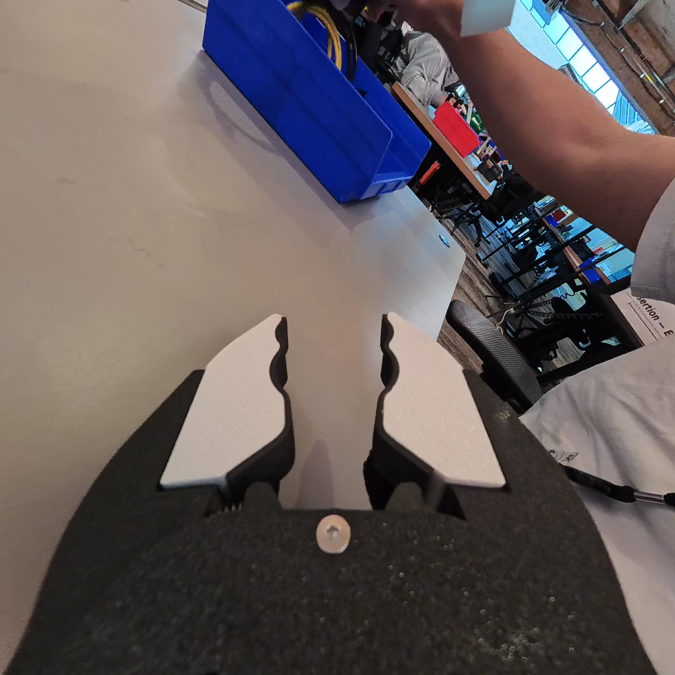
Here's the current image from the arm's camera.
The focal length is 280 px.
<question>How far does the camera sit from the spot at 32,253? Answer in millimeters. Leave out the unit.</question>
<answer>139</answer>
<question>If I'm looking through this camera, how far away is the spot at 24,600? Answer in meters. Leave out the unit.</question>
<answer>0.090</answer>
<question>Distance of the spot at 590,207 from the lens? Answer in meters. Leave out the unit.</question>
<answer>0.322</answer>
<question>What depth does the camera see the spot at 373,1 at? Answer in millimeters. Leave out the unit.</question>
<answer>386</answer>
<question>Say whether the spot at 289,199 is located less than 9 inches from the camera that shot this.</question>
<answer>Nope.</answer>
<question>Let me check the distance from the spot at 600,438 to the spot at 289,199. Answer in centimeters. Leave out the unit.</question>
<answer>37.1</answer>
